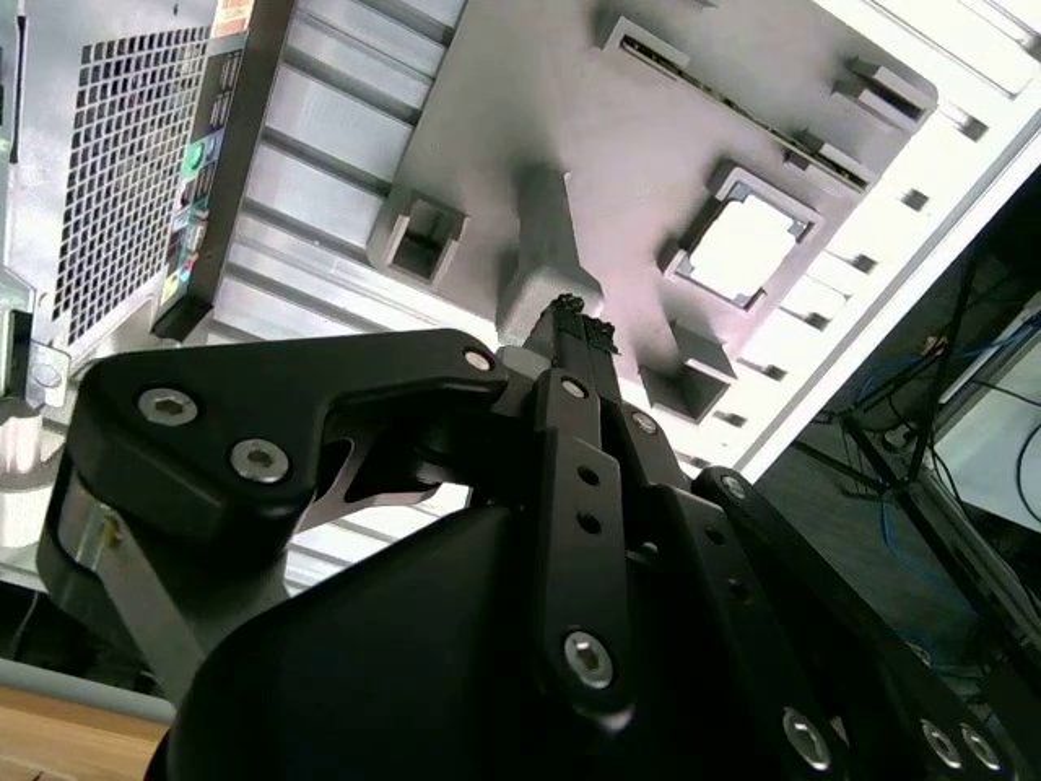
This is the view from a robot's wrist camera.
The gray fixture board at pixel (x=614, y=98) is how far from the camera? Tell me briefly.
About 305mm from the camera.
